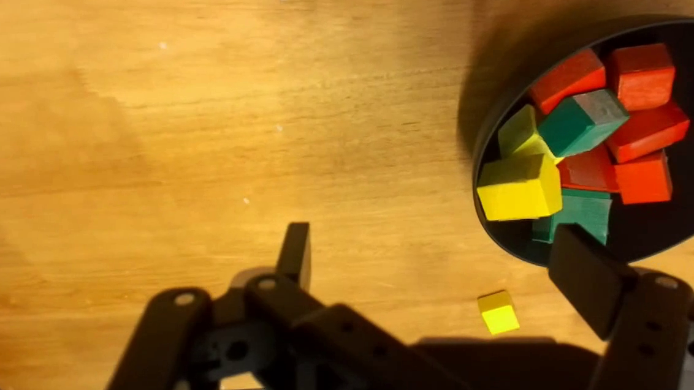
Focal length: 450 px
Along the viewing direction, how far away is the surface at [69, 65] in cm? Roughly is fine. Use a full sentence.
The camera sees the surface at [69, 65] at a depth of 30 cm.
Estimate how far from the lens the surface at [125, 153] is. In cm, please. Roughly is fine. Use a full sentence.
The depth of the surface at [125, 153] is 34 cm.
What is the direct line distance between the red block @ [643, 78] and the green block @ [583, 123] in cm? Roughly is fine. Use a full sentence.
The estimated distance from the green block @ [583, 123] to the red block @ [643, 78] is 4 cm.
Work out how far the yellow block @ [522, 190] is from the surface at [656, 321]. In cm, please. Roughly is fine. Use a full sentence.
The real-world distance between the yellow block @ [522, 190] and the surface at [656, 321] is approximately 19 cm.
